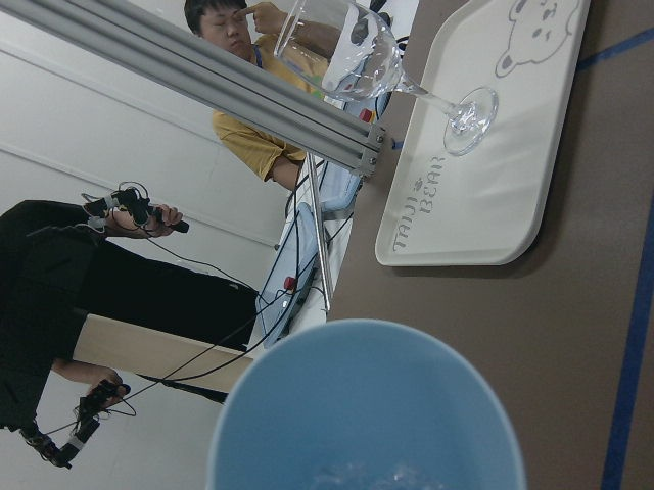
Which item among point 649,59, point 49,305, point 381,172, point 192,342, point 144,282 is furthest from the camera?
point 144,282

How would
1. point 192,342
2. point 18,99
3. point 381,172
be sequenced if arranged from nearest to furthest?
1. point 381,172
2. point 192,342
3. point 18,99

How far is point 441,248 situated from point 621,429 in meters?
0.215

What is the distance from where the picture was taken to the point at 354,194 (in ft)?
2.870

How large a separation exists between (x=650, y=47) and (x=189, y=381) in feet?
3.460

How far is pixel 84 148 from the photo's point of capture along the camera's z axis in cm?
213.5

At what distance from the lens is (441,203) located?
45.6cm

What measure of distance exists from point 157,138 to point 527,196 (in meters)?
2.191

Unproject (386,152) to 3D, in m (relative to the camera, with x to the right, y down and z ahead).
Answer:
(0.075, -0.120, 0.600)

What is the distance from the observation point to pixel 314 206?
37.73 inches

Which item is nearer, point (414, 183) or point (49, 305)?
point (414, 183)

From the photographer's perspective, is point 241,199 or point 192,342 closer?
point 192,342

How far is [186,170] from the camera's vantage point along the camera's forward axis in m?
2.324

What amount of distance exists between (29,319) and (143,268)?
563 mm

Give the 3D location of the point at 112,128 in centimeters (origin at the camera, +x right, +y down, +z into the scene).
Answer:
(-98.5, -55.0, 218.0)

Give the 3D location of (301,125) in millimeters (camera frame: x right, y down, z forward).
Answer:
(-31, -150, 581)

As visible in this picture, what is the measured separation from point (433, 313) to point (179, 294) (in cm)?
124.5

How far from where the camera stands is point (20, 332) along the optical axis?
969 millimetres

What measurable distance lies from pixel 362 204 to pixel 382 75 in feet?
0.772

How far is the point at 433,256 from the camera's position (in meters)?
0.432

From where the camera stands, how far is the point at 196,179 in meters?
2.346

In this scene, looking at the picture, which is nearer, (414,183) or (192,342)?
(414,183)

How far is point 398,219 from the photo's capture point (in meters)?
0.518
